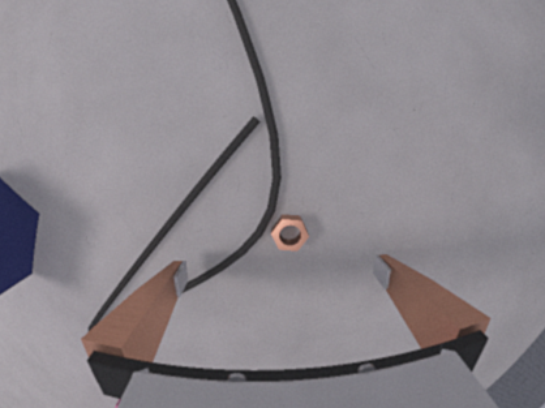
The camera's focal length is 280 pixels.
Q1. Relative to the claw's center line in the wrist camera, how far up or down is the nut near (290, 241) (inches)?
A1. 0.6 inches up

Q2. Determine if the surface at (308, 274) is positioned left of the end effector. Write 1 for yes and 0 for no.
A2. 0

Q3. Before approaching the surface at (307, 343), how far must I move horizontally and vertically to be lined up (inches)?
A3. 0.7 inches right / 2.3 inches down

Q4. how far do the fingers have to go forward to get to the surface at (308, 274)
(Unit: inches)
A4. 0.3 inches

